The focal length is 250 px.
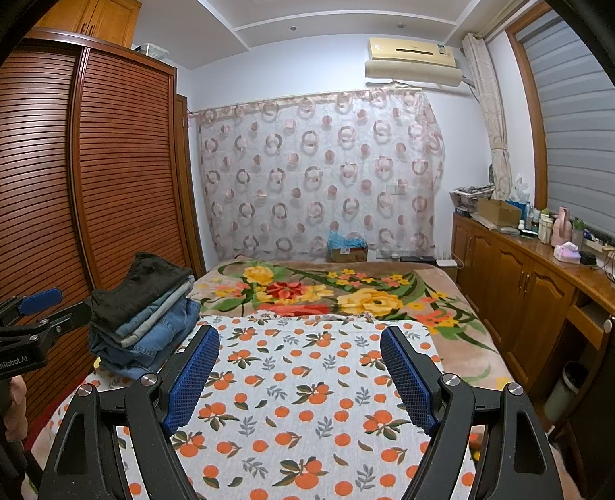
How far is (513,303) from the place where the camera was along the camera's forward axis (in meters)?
1.093

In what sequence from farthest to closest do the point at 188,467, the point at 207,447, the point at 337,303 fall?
the point at 337,303, the point at 207,447, the point at 188,467

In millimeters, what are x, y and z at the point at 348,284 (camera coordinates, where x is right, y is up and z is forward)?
(210, -174, 1280)

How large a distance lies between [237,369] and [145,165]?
1.123 m

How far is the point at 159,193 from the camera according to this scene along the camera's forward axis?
115.7 cm

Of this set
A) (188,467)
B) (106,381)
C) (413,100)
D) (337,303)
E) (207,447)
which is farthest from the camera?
(413,100)

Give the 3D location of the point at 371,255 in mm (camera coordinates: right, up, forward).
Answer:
(559, -44, 2175)

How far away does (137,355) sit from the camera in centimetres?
33.5

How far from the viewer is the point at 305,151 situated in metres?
2.090

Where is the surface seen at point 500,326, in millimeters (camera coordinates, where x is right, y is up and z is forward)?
(1218, -449, 1194)

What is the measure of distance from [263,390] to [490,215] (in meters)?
1.814

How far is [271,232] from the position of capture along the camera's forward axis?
2.329 m

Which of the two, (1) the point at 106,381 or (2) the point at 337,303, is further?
(2) the point at 337,303

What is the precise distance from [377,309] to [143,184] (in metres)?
1.230

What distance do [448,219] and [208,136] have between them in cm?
238.9

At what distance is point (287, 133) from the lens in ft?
6.797

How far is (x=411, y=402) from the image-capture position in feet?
0.238

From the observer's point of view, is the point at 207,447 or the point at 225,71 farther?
the point at 225,71

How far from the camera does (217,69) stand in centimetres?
201.3

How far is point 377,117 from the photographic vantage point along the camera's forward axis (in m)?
1.902

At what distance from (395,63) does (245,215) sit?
1.932 m

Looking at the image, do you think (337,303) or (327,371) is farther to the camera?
(337,303)

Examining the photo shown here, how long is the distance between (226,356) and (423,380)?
40.8 cm
